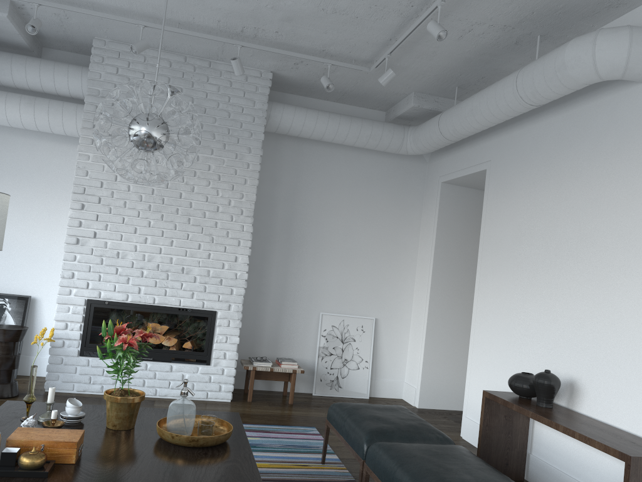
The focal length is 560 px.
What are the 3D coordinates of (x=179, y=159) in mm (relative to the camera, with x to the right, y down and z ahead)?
(-727, -421, 2859)

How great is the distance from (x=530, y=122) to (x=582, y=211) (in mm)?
1073

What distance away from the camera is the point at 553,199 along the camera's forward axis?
413 centimetres

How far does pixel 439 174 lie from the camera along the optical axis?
613cm

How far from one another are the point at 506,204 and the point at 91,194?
3677mm

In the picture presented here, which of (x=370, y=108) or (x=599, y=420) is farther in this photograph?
(x=370, y=108)

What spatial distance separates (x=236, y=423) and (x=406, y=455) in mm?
1010

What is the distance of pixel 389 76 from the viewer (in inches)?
178

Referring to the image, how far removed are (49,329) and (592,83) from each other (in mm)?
5147

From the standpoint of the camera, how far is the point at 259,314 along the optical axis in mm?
5959

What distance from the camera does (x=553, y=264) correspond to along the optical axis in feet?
13.2

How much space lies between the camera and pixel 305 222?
20.0 ft

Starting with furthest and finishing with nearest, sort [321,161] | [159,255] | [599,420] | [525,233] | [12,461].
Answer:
[321,161]
[159,255]
[525,233]
[599,420]
[12,461]

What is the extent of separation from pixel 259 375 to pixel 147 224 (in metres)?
1.85

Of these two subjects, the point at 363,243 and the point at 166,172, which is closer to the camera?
the point at 166,172

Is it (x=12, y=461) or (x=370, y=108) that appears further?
(x=370, y=108)

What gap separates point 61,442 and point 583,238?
3320 millimetres

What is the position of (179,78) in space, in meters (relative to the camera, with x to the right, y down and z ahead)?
(-1.33, -1.53, 5.25)

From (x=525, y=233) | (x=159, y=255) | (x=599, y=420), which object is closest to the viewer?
(x=599, y=420)

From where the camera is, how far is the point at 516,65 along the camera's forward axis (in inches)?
184

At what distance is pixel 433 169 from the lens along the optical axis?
629 centimetres

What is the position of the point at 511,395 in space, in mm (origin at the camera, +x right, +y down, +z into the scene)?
(1338, 1079, 3896)

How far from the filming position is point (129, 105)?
107 inches
